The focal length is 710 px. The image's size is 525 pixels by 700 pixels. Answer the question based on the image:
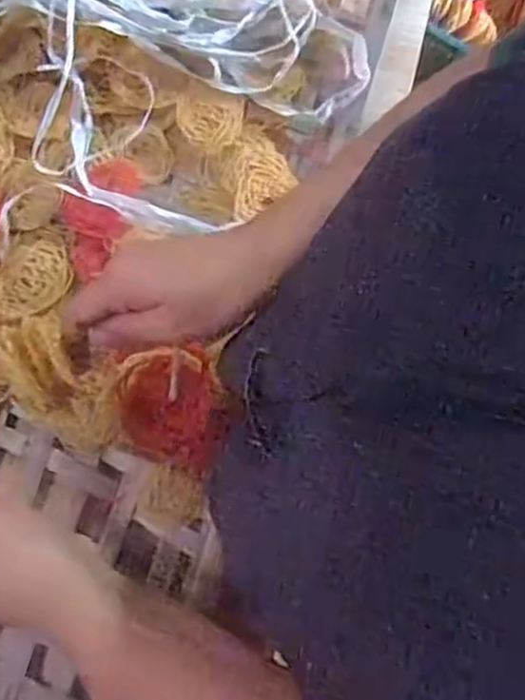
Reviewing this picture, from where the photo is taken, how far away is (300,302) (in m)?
0.376

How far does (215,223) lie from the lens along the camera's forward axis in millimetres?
593

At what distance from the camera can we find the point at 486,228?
0.345 meters

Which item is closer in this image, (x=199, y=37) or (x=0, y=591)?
(x=0, y=591)

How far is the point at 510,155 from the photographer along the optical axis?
326 mm

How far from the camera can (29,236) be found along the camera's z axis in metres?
0.582

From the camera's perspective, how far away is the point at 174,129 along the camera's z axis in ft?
1.940

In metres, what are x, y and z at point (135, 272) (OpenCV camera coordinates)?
(-0.072, -0.045, 0.399)

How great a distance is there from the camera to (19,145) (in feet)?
1.885

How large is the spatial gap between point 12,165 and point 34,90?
7.1 cm

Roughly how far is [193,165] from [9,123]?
0.164 m

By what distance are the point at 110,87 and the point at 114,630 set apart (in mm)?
411

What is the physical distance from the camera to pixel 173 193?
1.960ft

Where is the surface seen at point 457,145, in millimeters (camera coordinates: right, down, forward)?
(92, -97, 331)

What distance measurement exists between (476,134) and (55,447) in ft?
1.359

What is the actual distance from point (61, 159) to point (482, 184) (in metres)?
0.378

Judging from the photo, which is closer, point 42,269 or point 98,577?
point 98,577

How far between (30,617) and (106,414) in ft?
0.673

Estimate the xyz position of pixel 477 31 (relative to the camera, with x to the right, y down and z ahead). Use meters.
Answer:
(0.367, -0.540, 1.154)

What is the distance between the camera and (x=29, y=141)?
577mm
